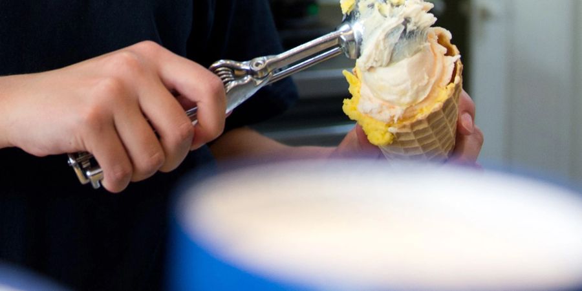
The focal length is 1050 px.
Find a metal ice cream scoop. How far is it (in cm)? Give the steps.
Position in the image: (255, 79)
Opposite edges: (74, 167), (361, 25)
Size in pixels = √((361 − 74)² + (167 − 25)²) = 320 px
Real size ≈ 18.4 cm
Distance = focal length × real size / size in pixels = 1050 × 18.4 / 320 = 60.4 cm
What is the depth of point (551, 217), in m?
0.422
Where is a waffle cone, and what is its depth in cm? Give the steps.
Position in the image: (431, 125)
Opposite edges: (410, 159), (462, 63)
Size in pixels = √((462 − 410)² + (159 − 63)²) = 109 px
Real size ≈ 6.9 cm
Distance = focal length × real size / size in pixels = 1050 × 6.9 / 109 = 66.5 cm
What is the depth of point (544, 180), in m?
0.421
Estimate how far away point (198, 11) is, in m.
0.769
